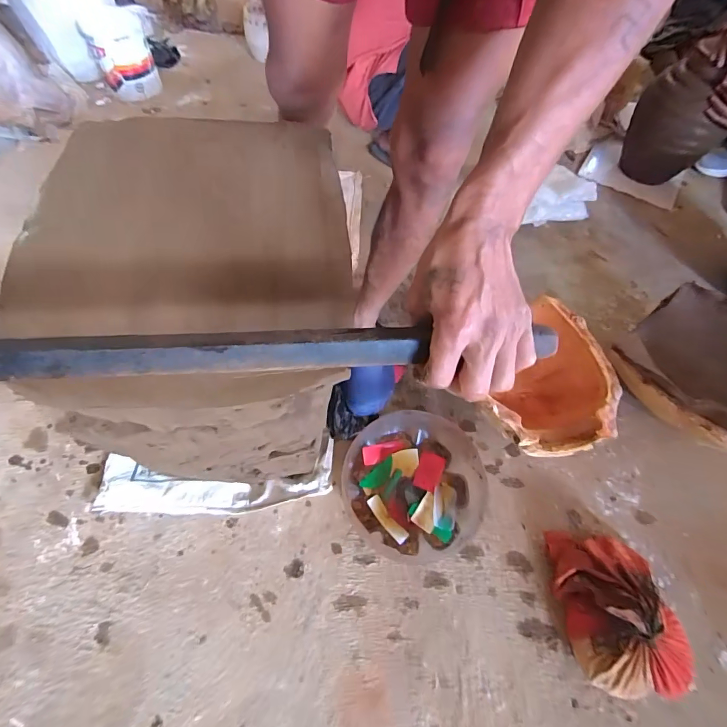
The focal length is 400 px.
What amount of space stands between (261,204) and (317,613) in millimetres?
639

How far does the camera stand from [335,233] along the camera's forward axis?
17.82 inches

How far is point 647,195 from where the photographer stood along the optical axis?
4.310ft

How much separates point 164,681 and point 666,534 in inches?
38.01

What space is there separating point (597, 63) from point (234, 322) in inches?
13.75

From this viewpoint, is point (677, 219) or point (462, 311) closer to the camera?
point (462, 311)

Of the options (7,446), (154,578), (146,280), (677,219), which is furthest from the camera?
(677,219)

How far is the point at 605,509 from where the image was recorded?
0.778 m

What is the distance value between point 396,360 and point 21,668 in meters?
0.774

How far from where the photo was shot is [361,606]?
26.40 inches

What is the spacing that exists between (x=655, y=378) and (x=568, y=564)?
0.374 meters

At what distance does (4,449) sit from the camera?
0.785 metres

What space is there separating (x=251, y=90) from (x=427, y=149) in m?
1.308

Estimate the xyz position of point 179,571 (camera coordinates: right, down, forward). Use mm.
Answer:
(-318, 359, 685)

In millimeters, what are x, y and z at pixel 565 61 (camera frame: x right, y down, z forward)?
(132, -197, 259)

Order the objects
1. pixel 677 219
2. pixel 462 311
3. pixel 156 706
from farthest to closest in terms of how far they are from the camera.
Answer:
pixel 677 219, pixel 156 706, pixel 462 311

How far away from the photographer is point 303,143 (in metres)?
0.527

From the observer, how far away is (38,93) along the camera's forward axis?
118.0cm

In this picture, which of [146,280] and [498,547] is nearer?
[146,280]

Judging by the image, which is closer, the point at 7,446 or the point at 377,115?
the point at 7,446

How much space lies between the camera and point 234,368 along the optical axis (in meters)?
0.307

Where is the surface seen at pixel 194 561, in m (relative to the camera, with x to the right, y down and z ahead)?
(-0.297, 0.347, 0.697)

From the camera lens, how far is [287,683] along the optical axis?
61.5 cm
